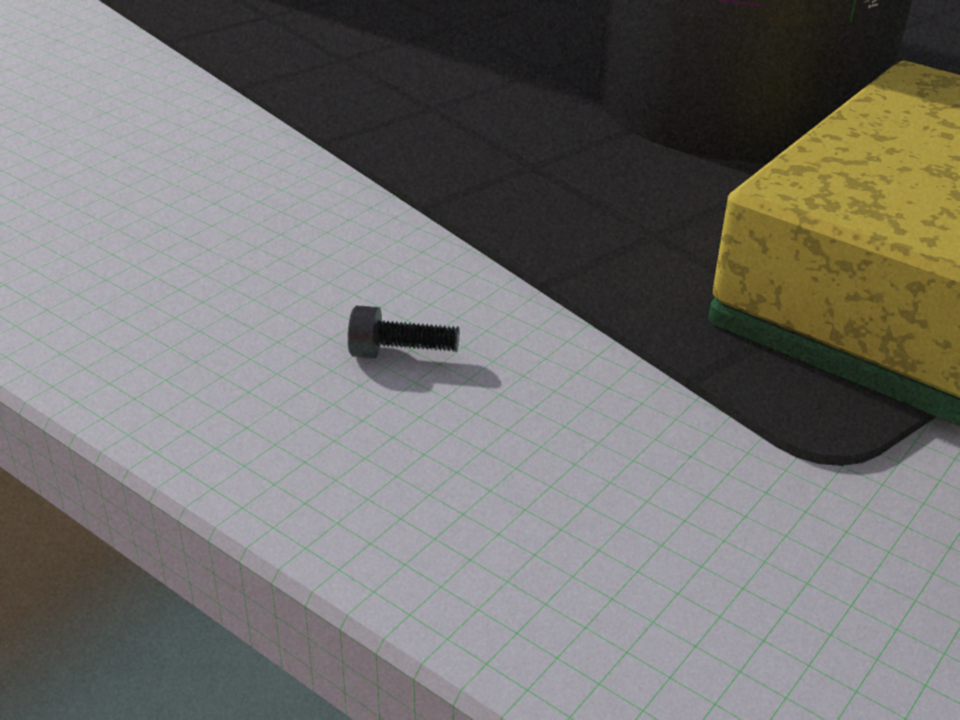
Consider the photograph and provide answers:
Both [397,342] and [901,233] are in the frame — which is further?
[397,342]

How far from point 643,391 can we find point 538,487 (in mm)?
39

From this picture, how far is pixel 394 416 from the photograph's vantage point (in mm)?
248

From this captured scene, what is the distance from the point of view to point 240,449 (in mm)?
238

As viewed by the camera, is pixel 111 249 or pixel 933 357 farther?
pixel 111 249

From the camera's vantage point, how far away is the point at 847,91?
32.9cm

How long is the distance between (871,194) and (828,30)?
8.2 centimetres

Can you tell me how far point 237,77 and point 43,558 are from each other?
815mm

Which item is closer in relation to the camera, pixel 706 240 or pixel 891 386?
pixel 891 386

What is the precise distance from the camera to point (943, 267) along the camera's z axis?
23.0 cm

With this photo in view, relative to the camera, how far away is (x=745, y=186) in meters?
0.253

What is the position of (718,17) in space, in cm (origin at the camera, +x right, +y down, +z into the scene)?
(6.3, -9.0, 31.5)

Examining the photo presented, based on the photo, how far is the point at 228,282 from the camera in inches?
11.30

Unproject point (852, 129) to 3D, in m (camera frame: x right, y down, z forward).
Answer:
(0.086, -0.053, 0.277)

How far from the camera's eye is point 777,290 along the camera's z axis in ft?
0.838

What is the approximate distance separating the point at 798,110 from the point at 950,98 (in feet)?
0.149

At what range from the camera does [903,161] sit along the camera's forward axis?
0.867 ft
